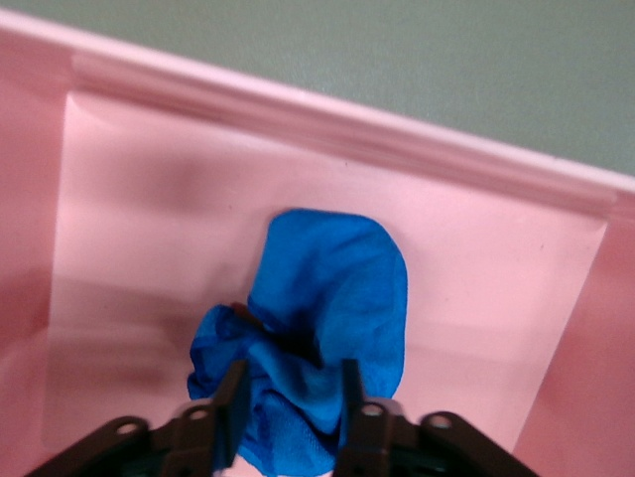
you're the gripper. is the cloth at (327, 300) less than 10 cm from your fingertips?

Yes.

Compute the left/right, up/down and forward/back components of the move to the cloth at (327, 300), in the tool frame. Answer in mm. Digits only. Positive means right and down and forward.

[15, -24, 40]

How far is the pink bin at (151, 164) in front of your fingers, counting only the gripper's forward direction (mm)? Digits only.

43

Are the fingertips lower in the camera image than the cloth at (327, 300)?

Yes.

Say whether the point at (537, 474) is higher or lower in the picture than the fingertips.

Lower.

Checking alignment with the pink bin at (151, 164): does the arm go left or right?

left

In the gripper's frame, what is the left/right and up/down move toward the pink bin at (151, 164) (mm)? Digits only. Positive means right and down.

[-75, -94]

